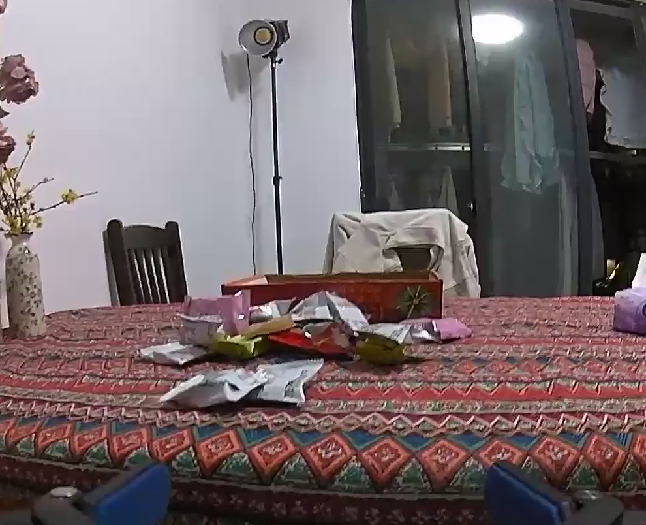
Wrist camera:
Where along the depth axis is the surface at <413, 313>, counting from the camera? 67.2 cm
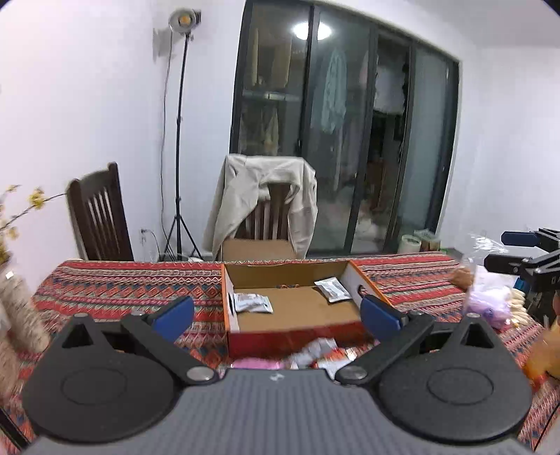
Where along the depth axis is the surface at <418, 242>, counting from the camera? 223.7 cm
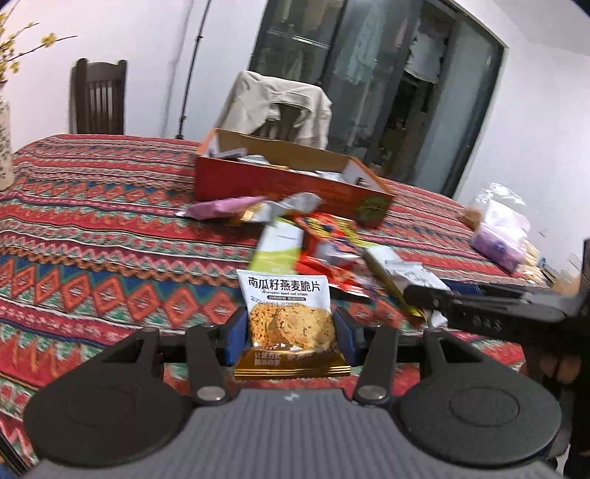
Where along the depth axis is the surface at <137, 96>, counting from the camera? 108.1 cm
